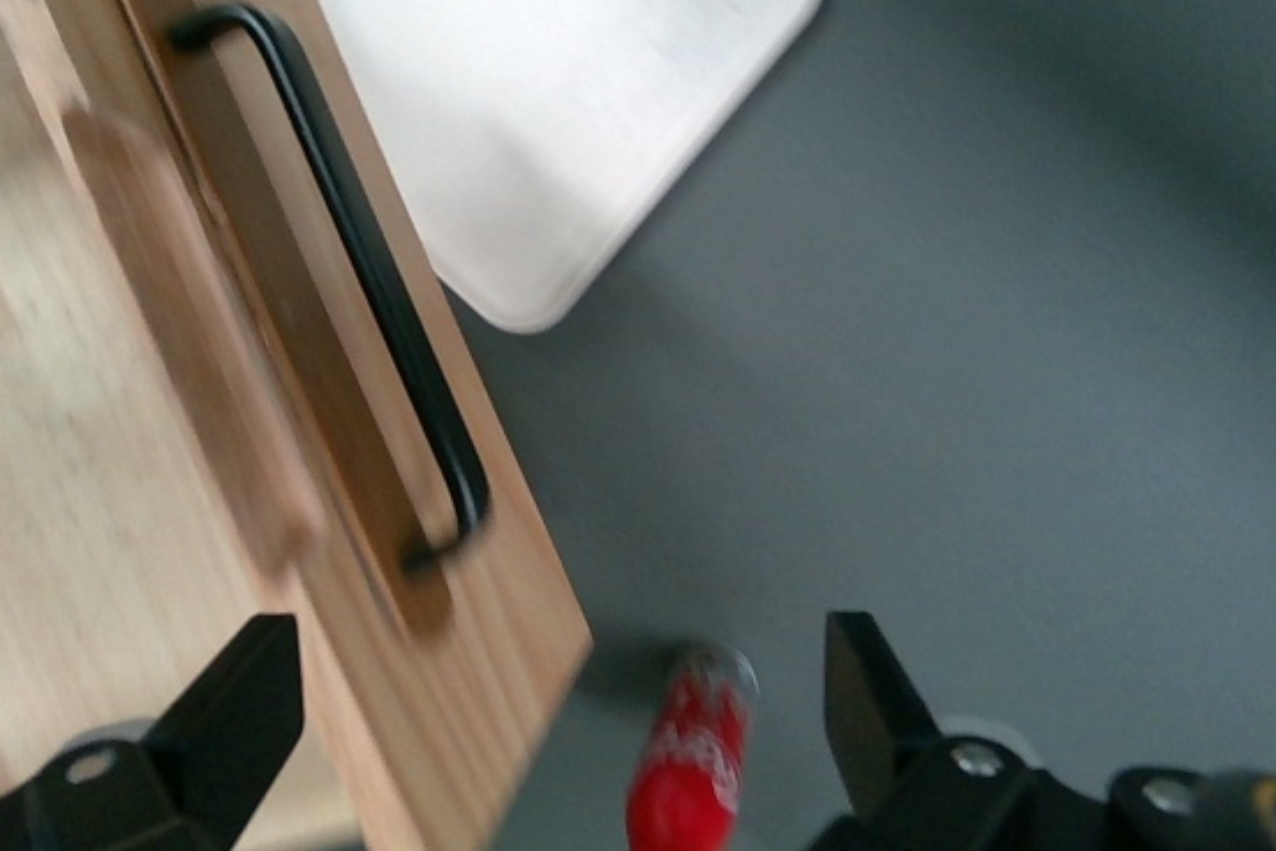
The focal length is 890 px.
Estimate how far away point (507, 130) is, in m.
0.501
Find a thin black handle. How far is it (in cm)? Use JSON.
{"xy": [271, 35], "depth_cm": 20.9}
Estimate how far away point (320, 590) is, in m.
0.187
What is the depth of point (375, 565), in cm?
20.4
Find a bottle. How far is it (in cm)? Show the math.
Location: (687, 780)
Edges: (643, 756), (741, 773)
Size in the image = sqrt((741 - 643)^2 + (773 - 756)^2) = 99 px
True size: about 4.9 cm
Distance from the camera = focal length * true size / size in the image = 890 * 4.9 / 99 = 44.1 cm
